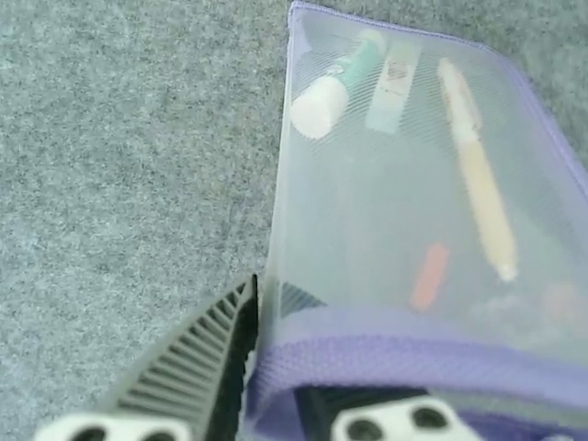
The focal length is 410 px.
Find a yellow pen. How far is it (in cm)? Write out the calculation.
Location: (478, 175)
Endpoints: (461, 173), (490, 165)
Size in the image = sqrt((490 - 461)**2 + (173 - 165)**2) = 30 px
True size ~ 1.6 cm
Depth = focal length * true size / size in the image = 410 * 1.6 / 30 = 21.9 cm
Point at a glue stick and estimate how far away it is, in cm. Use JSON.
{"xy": [326, 96], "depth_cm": 21.8}
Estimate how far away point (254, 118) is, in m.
0.237
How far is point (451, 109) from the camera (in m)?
0.222
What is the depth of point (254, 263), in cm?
24.4
